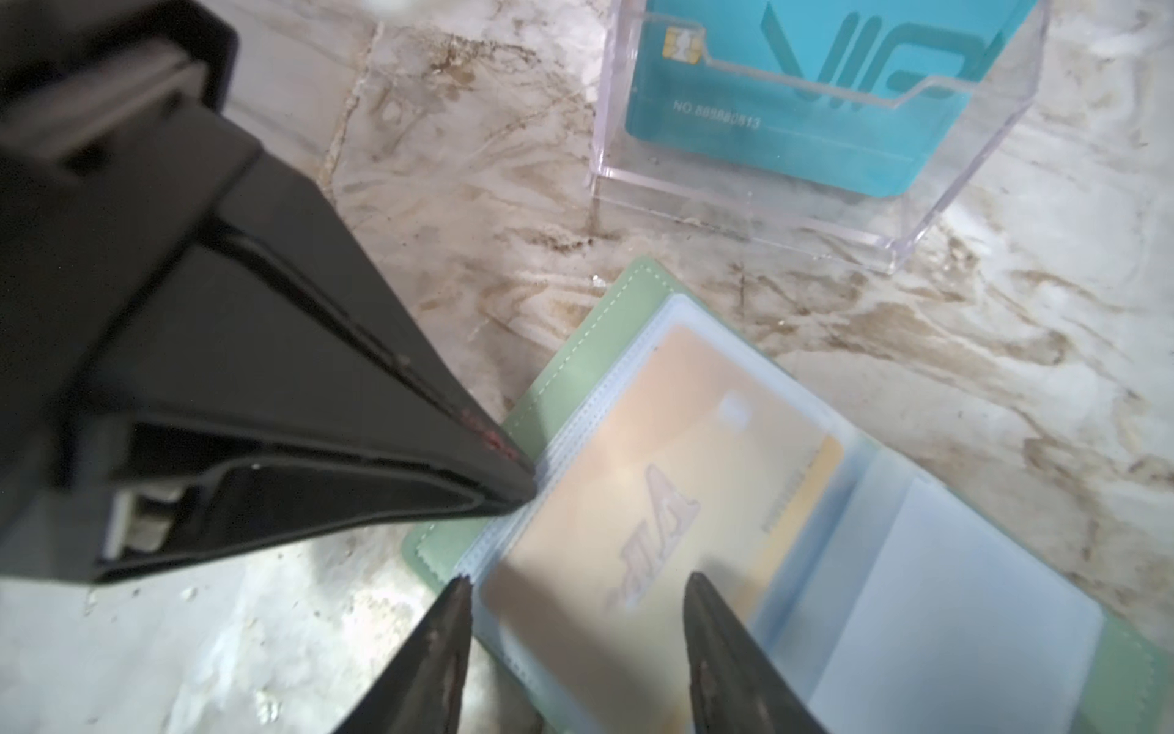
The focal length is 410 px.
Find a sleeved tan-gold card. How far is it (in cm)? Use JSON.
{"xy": [691, 487], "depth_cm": 10.5}
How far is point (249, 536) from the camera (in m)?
0.081
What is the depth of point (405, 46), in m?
0.164
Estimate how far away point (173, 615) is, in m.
0.107
